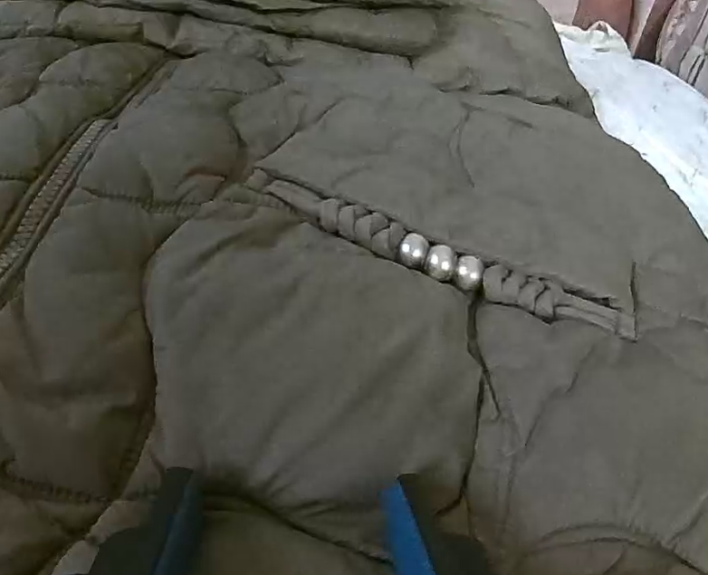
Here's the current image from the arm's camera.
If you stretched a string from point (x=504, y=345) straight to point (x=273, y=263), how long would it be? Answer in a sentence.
It's about 6.8cm.
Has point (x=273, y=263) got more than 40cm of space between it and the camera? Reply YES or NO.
NO.
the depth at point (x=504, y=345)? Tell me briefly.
15.0cm or so.
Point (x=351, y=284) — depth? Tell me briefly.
Around 15.4cm.
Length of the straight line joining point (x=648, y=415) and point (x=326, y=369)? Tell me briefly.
Estimated: 9.1cm.
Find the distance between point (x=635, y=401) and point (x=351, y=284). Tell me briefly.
approx 8.7cm
